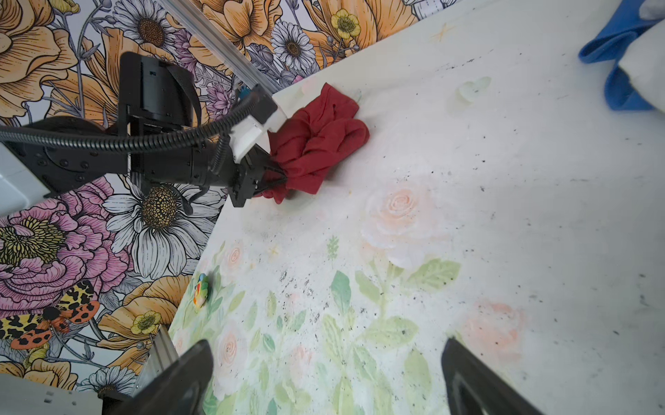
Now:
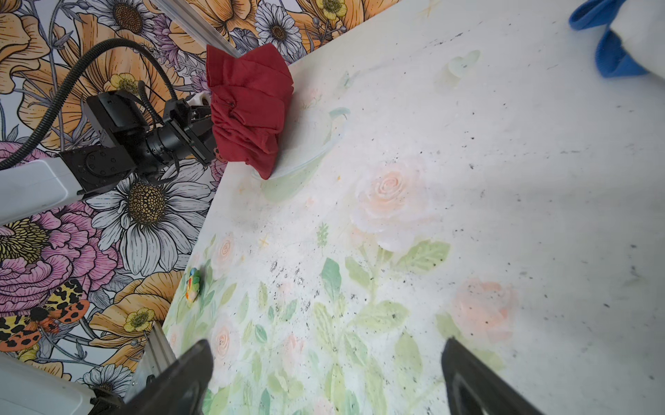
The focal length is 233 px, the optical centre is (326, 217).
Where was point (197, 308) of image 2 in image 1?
[204, 314]
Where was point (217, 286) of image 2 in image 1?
[225, 292]
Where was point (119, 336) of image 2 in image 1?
[126, 338]
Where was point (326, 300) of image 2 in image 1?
[335, 313]
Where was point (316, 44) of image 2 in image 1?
[329, 61]
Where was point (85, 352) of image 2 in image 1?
[92, 352]
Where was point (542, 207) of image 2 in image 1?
[552, 232]
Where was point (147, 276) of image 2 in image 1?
[156, 279]
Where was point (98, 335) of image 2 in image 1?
[105, 336]
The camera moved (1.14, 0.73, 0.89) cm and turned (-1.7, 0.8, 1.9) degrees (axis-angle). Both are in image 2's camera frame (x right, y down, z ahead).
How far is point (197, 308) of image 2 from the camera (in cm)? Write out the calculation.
Same point in image 1: (204, 314)
Lens distortion: small, but non-square pixels can throw off triangulation
Estimated depth ≈ 49.7 cm
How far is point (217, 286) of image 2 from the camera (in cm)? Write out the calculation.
Same point in image 1: (225, 292)
Lens distortion: small
With the camera's turn undone = (225, 292) rotated by (1.7, -0.8, -1.9) degrees = (224, 288)
Disparity in x = 224 − 217 = 7 px, too small to triangulate
Estimated depth ≈ 47.4 cm
